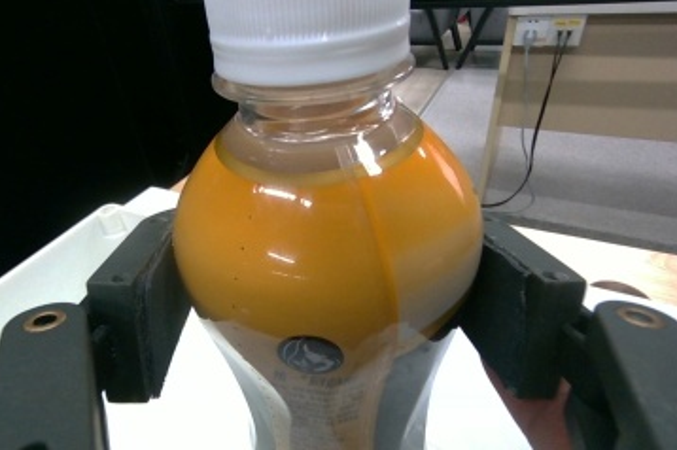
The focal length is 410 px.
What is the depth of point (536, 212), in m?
1.540
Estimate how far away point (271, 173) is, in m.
0.067
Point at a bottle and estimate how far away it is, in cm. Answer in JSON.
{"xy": [326, 233], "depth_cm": 6.3}
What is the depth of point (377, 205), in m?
0.063
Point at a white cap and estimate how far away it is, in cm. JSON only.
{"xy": [290, 40], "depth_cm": 5.8}
